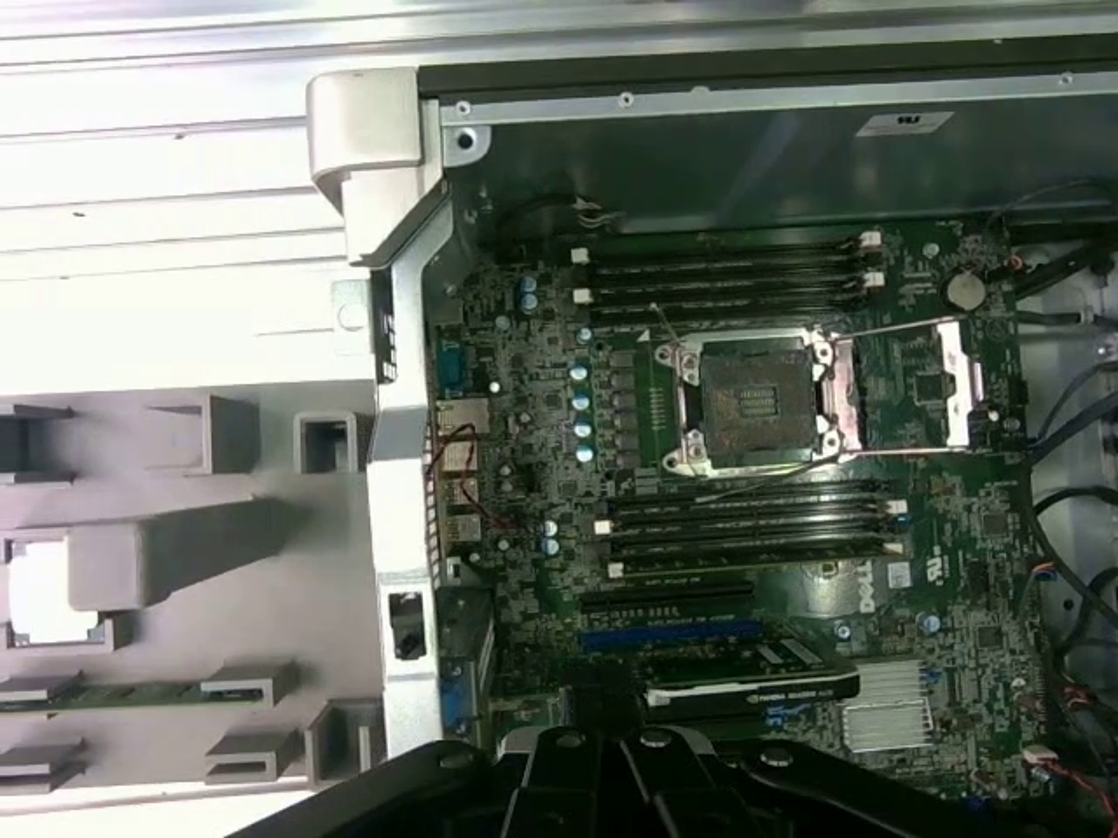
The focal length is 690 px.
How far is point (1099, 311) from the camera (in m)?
0.380
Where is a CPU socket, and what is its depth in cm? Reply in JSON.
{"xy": [766, 397], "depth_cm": 35.8}
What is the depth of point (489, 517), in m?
0.354
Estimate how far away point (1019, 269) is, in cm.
34.9
